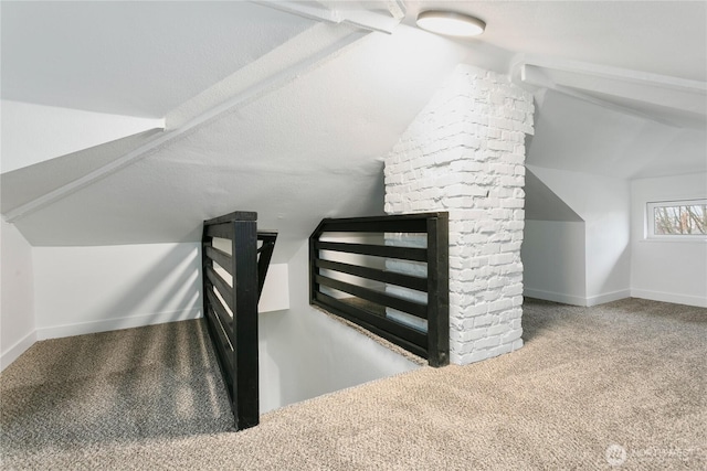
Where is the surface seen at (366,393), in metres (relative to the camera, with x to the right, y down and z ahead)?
(0.06, 0.79, 1.91)

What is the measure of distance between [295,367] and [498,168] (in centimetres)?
292

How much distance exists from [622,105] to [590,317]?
69.6 inches

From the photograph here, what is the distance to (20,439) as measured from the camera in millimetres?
1559

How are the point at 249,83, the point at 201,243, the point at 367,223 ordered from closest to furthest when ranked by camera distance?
the point at 249,83 < the point at 367,223 < the point at 201,243

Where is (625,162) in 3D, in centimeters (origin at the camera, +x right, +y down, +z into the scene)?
(266, -71, 375)

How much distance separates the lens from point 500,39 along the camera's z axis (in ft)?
6.41

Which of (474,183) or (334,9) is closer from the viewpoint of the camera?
(334,9)

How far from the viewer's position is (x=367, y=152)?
277 centimetres

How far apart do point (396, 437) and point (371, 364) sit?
4.17 ft

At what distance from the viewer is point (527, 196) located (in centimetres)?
386

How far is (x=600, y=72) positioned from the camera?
2.11 metres

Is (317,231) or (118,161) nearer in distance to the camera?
(118,161)

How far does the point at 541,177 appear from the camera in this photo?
3482 mm

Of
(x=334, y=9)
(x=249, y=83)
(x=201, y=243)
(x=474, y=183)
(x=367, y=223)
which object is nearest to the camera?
(x=334, y=9)

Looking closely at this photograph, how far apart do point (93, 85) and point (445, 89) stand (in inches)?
71.8

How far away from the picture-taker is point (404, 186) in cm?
269

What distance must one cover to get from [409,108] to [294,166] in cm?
87

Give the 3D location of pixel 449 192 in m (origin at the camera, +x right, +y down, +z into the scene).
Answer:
(0.57, -0.26, 2.29)

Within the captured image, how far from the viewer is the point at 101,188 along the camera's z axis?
2.45 metres

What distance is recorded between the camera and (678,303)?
12.4 ft

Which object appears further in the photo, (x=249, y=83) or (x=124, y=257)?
(x=124, y=257)

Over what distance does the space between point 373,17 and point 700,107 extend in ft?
6.82
